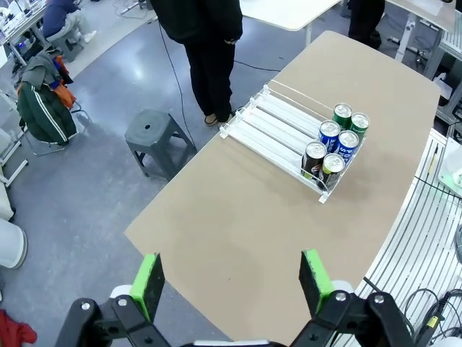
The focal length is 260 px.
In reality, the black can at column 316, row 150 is 5 cm wide.
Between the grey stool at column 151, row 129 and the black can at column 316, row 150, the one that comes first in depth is the black can.
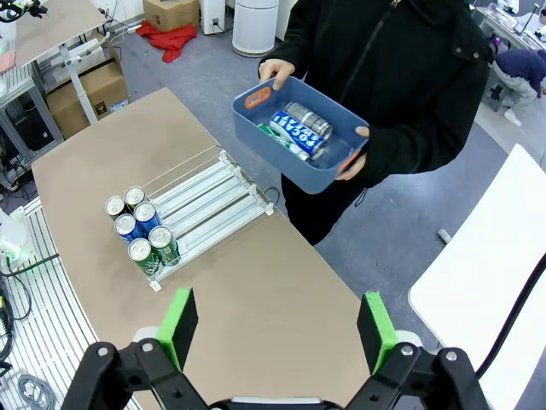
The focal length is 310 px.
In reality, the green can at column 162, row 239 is 5 cm wide.
